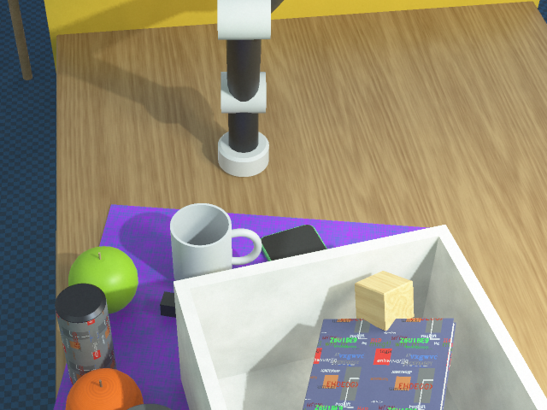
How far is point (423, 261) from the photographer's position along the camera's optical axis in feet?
3.580

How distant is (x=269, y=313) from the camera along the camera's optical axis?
1076 mm

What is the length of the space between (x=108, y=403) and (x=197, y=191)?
0.402 metres

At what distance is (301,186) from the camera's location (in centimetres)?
136.6

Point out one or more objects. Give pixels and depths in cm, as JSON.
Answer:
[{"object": "cube", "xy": [384, 299], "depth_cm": 100.7}, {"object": "mug", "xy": [205, 231], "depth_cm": 124.5}]

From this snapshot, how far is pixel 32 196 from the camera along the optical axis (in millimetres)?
2604

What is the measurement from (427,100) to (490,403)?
23.78 inches

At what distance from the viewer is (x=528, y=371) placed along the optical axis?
94.5 centimetres

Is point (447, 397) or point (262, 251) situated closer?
point (447, 397)

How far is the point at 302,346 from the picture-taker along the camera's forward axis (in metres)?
1.135

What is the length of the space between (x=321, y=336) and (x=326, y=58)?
2.104 ft

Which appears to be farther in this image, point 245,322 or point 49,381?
point 49,381

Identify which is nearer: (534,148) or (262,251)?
(262,251)

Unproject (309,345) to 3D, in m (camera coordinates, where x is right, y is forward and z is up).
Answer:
(0.041, 1.138, -0.160)

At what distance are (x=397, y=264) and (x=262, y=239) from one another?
0.249m

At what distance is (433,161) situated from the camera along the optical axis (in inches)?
55.43

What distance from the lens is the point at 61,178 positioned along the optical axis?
1.368 m

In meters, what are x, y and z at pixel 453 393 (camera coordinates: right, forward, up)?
(0.201, 1.115, -0.210)
